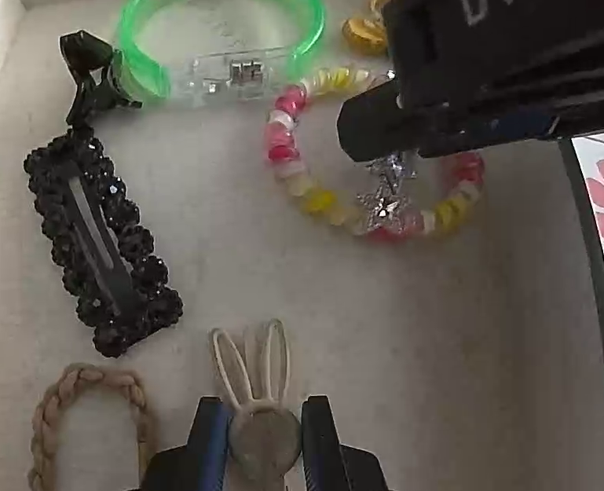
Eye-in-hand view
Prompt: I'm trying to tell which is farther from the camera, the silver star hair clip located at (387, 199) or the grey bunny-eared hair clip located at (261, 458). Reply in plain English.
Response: The more distant is the silver star hair clip.

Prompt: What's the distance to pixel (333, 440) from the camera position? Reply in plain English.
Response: Roughly 9.7 cm from the viewpoint.

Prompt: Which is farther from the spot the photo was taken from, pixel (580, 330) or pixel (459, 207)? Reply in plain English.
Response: Pixel (459, 207) is more distant.

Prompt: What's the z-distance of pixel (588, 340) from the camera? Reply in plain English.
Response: About 12.2 cm from the camera.

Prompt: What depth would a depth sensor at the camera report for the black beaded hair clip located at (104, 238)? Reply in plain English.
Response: Close to 13.2 cm.

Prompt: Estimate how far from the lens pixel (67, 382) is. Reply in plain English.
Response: Looks like 12.0 cm.

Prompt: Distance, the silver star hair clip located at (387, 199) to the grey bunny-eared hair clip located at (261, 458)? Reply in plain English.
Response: The distance is about 8.6 cm.

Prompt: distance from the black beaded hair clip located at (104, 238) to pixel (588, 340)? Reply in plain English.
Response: Somewhere around 14.4 cm.

